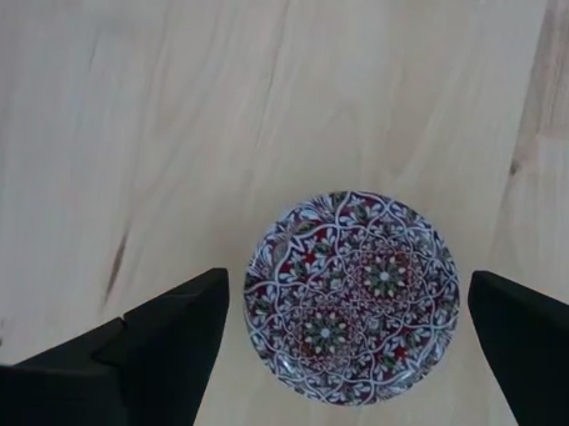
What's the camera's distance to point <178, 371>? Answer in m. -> 0.08m.
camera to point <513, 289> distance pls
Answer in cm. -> Maybe 9cm.
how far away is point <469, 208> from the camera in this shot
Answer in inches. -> Roughly 6in from the viewpoint.
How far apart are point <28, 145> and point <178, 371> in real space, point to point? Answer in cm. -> Around 12cm.
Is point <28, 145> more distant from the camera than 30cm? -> no
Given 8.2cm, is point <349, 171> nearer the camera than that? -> no
